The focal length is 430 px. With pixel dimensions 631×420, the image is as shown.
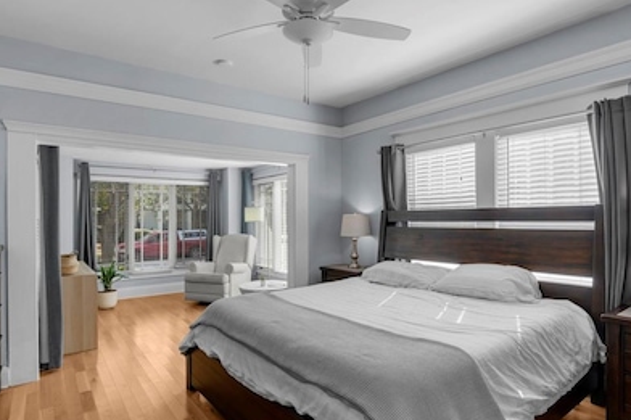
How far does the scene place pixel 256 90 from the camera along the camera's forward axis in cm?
470

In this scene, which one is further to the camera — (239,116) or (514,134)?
(239,116)

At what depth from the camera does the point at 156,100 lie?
404cm

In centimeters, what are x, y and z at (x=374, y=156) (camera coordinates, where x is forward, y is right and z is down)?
(494, 66, -58)

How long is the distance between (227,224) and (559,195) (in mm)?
5739

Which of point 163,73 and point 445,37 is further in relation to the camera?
point 163,73

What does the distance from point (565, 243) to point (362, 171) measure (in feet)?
7.87

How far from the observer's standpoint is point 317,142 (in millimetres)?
5220

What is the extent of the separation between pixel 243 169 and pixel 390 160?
3980 millimetres

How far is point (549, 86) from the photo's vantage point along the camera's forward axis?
3.44 m

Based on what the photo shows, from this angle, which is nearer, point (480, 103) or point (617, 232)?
point (617, 232)

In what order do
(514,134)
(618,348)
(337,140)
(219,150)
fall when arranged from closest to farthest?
(618,348) < (514,134) < (219,150) < (337,140)

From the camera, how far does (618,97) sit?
3031mm

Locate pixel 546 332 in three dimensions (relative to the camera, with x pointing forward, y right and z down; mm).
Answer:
(2382, 1299, 697)

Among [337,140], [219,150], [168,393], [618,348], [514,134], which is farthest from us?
[337,140]

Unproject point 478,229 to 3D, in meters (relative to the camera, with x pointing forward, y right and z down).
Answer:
(3.78, 1.43, 0.18)

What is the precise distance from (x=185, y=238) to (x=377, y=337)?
20.8 feet

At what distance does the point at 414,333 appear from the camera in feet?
7.17

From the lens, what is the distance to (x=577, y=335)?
8.55 feet

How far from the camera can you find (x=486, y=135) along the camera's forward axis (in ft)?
12.6

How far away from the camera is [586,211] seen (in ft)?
10.2

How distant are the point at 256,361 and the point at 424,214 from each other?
255 cm

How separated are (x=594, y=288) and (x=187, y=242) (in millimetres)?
6529
